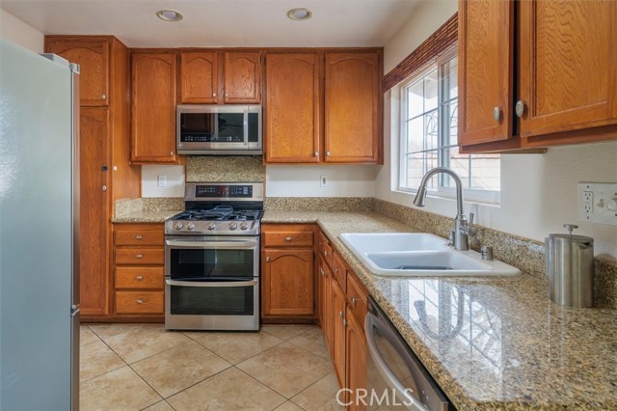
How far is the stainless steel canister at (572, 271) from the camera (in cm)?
89.3
